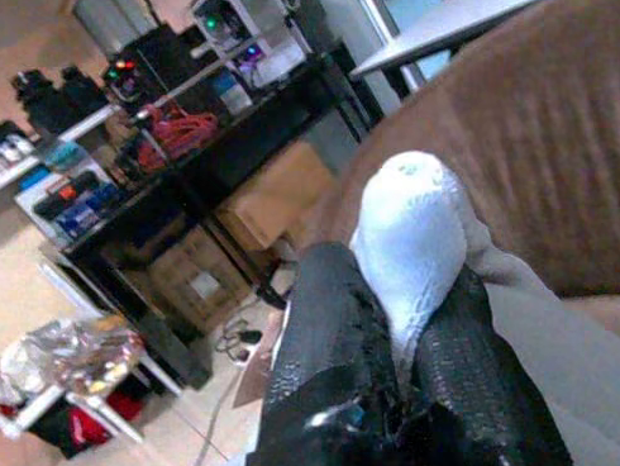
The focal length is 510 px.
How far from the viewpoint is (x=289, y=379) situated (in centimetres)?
6.2

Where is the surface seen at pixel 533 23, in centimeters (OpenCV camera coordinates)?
(29.6, -27.7, 65.2)

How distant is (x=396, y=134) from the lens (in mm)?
759

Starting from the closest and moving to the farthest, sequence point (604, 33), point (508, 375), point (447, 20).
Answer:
1. point (508, 375)
2. point (604, 33)
3. point (447, 20)

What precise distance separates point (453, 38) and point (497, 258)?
0.868 m

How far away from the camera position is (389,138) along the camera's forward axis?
0.764 m

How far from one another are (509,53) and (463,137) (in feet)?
0.410

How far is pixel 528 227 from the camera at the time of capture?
68.7 centimetres

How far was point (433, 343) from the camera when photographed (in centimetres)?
6.6

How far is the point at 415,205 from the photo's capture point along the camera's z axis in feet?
0.224

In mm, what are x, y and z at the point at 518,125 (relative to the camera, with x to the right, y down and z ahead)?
(277, -142, 659)

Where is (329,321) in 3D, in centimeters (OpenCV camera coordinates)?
(0.3, 1.1, 6.6)

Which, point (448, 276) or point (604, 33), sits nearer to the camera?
point (448, 276)

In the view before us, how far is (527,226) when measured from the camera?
68.8cm

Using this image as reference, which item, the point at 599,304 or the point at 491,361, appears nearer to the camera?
the point at 491,361

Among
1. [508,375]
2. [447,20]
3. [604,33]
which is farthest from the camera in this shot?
[447,20]

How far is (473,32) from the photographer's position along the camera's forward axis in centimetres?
84.1

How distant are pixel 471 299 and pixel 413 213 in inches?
0.60

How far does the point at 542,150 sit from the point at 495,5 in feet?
1.196

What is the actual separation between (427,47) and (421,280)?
3.180 feet

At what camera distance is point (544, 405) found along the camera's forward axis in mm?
59

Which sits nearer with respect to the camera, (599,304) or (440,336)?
(440,336)
